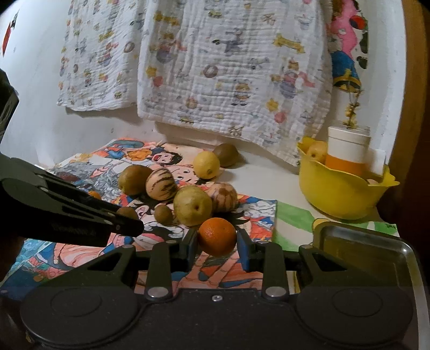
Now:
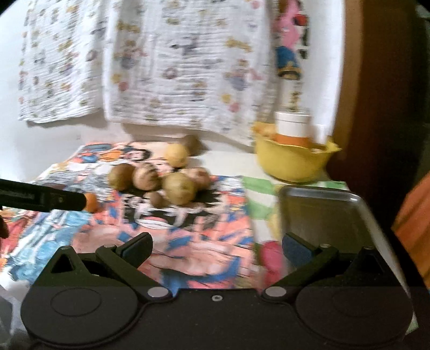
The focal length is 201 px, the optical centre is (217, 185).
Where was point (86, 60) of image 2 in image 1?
[124, 51]
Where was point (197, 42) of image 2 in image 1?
[242, 38]
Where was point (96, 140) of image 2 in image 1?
[129, 135]
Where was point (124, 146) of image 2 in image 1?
[155, 146]
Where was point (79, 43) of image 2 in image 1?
[118, 34]
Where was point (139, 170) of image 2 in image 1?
[152, 176]
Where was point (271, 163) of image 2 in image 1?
[314, 191]
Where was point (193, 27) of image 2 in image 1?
[238, 21]
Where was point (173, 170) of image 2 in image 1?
[198, 181]
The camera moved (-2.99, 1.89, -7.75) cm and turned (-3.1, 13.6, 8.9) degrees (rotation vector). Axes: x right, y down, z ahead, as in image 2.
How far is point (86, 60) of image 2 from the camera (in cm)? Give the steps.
In image 1: (124, 51)
Lens distortion: too large to triangulate
Depth ≈ 40.8 cm
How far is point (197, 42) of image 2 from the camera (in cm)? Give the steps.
In image 1: (242, 38)
Lens distortion: too large to triangulate
Depth ≈ 41.0 cm
